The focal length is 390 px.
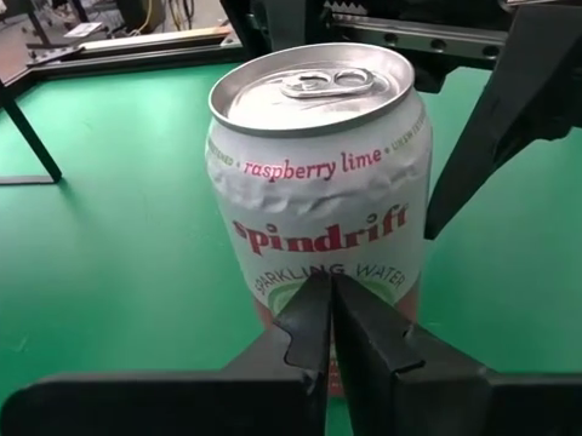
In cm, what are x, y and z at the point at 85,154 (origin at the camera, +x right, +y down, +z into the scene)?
(-19.1, -5.9, 36.5)

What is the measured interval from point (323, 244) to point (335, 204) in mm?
12

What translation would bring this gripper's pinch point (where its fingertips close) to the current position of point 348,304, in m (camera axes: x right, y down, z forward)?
(0.001, -0.001, -0.025)

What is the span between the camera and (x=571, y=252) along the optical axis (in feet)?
0.656

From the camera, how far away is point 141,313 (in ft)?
0.700

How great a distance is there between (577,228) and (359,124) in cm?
19.1

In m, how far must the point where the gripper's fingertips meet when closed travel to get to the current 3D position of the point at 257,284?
0.023

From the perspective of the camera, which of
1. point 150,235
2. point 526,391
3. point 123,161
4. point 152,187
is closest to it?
point 526,391

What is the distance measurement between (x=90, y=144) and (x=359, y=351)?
1.246 ft

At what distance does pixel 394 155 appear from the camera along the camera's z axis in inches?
3.65

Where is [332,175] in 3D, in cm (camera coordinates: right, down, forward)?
(1.0, -1.0, 9.0)

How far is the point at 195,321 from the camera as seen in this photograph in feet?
0.669

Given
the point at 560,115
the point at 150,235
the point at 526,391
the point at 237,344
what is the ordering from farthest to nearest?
the point at 150,235 → the point at 237,344 → the point at 560,115 → the point at 526,391

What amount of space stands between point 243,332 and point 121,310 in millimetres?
73

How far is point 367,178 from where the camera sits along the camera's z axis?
92 mm

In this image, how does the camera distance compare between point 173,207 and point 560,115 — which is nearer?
point 560,115

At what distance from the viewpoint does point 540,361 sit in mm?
159

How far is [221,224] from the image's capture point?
26.0 centimetres

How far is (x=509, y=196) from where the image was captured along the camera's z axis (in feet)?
0.784

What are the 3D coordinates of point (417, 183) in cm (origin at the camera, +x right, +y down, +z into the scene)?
(3.3, -0.9, 10.1)

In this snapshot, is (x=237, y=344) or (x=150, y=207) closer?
(x=237, y=344)

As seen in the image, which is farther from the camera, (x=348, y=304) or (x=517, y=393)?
(x=348, y=304)

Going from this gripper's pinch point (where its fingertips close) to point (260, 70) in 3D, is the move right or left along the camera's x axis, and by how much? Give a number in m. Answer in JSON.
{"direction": "left", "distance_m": 0.020}

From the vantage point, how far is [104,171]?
0.336 meters

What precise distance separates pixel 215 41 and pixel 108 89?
0.497 ft

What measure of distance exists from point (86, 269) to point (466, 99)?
0.325 metres

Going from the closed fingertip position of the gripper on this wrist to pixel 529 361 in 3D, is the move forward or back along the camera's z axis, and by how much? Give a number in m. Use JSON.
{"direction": "forward", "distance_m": 0.051}
